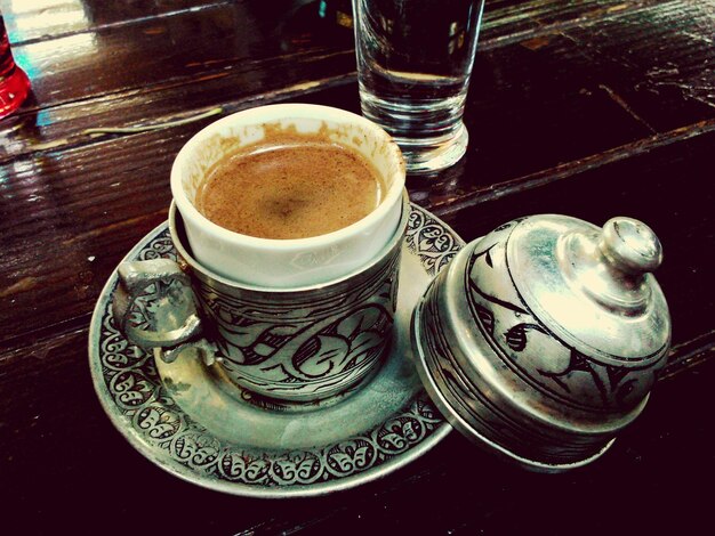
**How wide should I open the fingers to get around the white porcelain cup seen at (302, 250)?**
6.0 cm

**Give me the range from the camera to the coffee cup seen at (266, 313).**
22.5 cm

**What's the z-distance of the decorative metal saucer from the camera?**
25.0 cm

